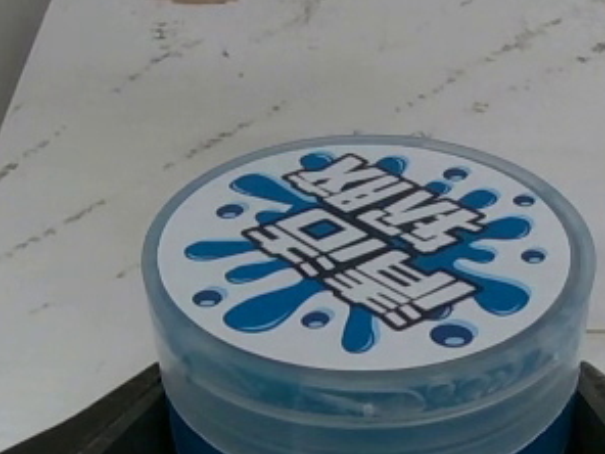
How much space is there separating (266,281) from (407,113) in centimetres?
16.1

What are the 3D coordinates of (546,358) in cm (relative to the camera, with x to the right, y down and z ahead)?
(3.0, 1.6, 9.6)

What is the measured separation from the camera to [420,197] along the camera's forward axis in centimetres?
11.5

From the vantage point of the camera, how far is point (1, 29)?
33.3cm

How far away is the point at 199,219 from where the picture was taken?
117 mm

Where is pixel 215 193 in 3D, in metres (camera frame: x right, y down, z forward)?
(-0.012, -0.005, 0.122)

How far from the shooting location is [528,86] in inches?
9.73

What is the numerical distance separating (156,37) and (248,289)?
21.0cm

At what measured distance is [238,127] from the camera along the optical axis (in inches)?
10.48

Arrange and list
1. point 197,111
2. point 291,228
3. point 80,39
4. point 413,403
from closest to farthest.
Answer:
point 413,403 → point 291,228 → point 197,111 → point 80,39

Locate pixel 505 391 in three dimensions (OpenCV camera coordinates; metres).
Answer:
(0.024, 0.020, 0.092)

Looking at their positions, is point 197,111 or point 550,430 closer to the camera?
point 550,430

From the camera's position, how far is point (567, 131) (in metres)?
0.236

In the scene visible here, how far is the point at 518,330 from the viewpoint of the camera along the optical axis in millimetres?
91

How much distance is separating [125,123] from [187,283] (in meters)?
0.184

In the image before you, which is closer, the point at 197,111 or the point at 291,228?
the point at 291,228

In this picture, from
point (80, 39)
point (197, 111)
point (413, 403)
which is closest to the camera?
point (413, 403)

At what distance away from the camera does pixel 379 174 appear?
12.1 cm

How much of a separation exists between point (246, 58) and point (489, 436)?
0.678ft

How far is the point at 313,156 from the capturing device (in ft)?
0.420

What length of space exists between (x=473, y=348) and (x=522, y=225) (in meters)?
0.025

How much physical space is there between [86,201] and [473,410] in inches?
7.83
